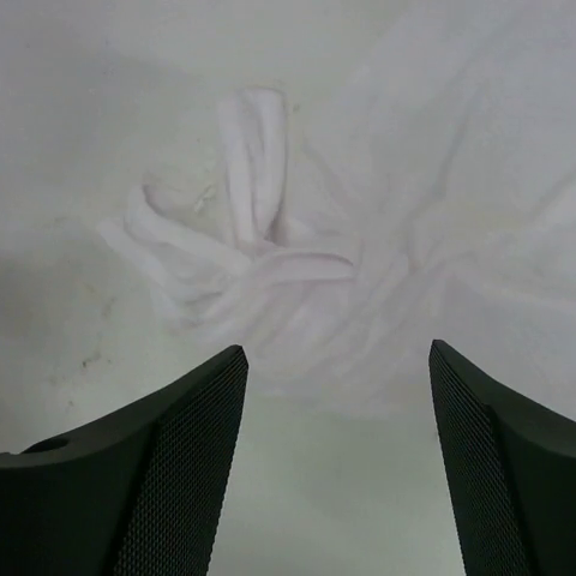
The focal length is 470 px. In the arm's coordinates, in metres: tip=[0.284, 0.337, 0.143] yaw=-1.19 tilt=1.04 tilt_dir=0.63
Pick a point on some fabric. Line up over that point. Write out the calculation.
Fabric: pixel (511, 192)
Where the gripper would land: (430, 350)
Error right in the image ≈ 0.046 m
Error up in the image ≈ 0.081 m
Image right, in the arm's axes = (cos(yaw), sin(yaw)) = (cos(-1.19), sin(-1.19)) = (0.372, -0.928)
Image up, in the arm's axes = (-sin(yaw), cos(yaw)) = (0.928, 0.372)
Move = error right · image right + error up · image up = 0.046 · (0.372, -0.928) + 0.081 · (0.928, 0.372) = (0.092, -0.013) m
New position = tip + move = (0.284, 0.337) + (0.092, -0.013) = (0.376, 0.324) m
Distance to move = √(0.092² + (-0.013)²) = 0.093 m
Lined up to begin with (within 0.02 m)? 0.093 ≥ 0.02, so no
